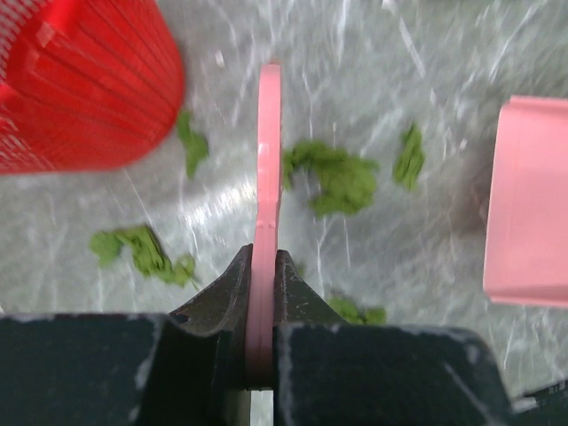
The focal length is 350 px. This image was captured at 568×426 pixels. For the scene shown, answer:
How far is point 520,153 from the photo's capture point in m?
0.25

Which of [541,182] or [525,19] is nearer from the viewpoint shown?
[541,182]

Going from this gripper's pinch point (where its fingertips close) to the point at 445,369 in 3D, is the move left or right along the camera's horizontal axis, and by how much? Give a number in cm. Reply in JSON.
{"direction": "right", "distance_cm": 2.1}

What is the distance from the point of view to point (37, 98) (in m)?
0.16

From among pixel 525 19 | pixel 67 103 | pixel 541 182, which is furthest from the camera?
pixel 525 19

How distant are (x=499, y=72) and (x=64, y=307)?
50.8cm

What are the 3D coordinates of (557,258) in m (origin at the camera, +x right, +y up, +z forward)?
(0.195, -0.031, 0.244)

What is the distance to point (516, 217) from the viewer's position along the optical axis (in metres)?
0.25

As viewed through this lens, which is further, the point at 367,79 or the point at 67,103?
the point at 367,79

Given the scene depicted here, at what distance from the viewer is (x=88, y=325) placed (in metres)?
0.04

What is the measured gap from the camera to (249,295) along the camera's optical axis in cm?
9.5

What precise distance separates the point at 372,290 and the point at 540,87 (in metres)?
0.26

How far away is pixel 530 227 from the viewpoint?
0.25 metres

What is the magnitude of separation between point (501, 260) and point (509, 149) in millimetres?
81

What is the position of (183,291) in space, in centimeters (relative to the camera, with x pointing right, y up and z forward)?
(-10.3, -7.9, 36.1)

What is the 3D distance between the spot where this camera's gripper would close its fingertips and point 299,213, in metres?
0.20

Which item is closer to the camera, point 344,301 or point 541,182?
point 541,182

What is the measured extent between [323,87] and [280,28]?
0.07 metres

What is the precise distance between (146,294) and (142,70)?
22.7 centimetres

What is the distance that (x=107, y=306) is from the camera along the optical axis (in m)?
0.37

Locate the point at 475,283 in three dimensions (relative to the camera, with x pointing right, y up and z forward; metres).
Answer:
(0.192, -0.068, 0.344)

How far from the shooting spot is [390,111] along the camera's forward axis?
34.4 centimetres

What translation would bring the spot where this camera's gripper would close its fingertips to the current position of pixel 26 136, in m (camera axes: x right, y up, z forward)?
(-0.119, 0.056, 0.018)

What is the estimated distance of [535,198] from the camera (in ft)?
0.81

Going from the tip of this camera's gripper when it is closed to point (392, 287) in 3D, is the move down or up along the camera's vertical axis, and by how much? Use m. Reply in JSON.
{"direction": "down", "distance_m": 0.055}

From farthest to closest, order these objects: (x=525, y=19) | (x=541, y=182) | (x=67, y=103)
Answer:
(x=525, y=19) > (x=541, y=182) > (x=67, y=103)

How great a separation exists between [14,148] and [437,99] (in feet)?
1.12
